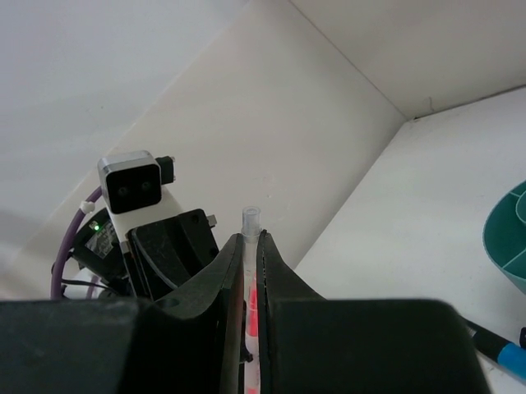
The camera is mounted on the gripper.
The teal organizer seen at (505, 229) — depth? [centimetres] A rough figure will do.

35 cm

Left or right of the gripper: the teal organizer?

right

